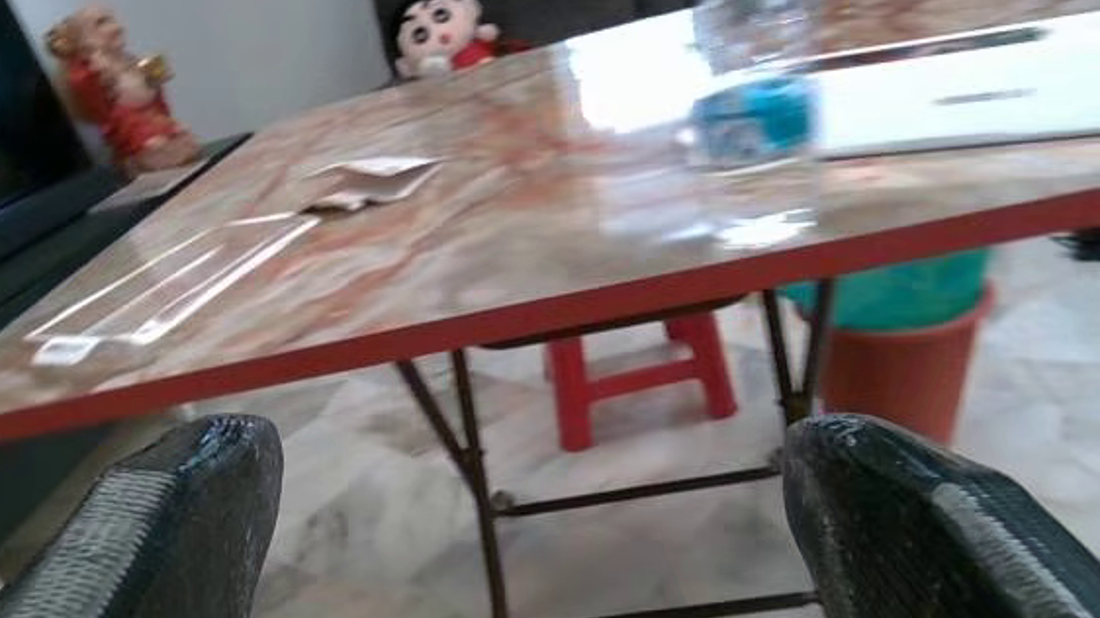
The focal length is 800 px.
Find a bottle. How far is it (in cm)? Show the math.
Position in the image: (754, 108)
Endpoints: (708, 81), (806, 77)
Size in the image = sqrt((806 - 708)^2 + (81 - 77)^2) = 98 px
Actual size ≈ 4.3 cm
Distance = focal length * actual size / size in the image = 800 * 4.3 / 98 = 35.1 cm
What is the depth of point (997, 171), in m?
0.379
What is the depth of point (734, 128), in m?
0.370
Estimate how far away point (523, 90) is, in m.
0.841
